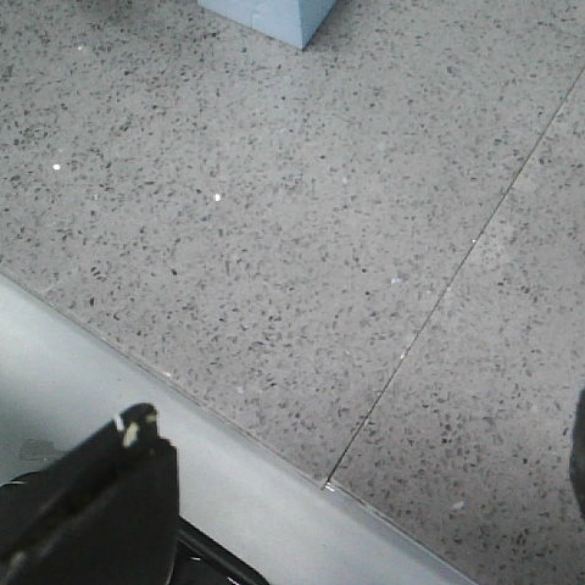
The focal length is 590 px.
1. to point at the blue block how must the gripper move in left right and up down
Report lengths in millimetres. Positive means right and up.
(-34, 86)
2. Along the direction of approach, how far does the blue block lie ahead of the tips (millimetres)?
211
